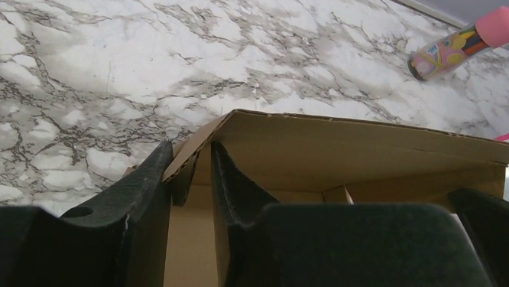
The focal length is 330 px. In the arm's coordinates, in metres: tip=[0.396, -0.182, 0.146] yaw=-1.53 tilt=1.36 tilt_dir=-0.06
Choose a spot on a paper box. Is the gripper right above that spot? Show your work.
Paper box: pixel (444, 164)
Going straight down, the gripper lands at: (129, 202)
Gap right in the picture ≈ 0.157 m
Gap up in the picture ≈ 0.007 m
Picture right, in the arm's axes = (cos(yaw), sin(yaw)) = (cos(-1.53), sin(-1.53)) = (0.041, -0.999)
Picture up, in the arm's axes = (-sin(yaw), cos(yaw)) = (0.999, 0.041)
Move = gap right × picture right + gap up × picture up = 0.157 × (0.041, -0.999) + 0.007 × (0.999, 0.041) = (0.013, -0.157) m
Goal = tip + move = (0.396, -0.182) + (0.013, -0.157) = (0.409, -0.339) m
Distance to move = √(0.013² + (-0.157)²) = 0.158 m
Lined up (within 0.02 m)? 0.158 ≥ 0.02, so no
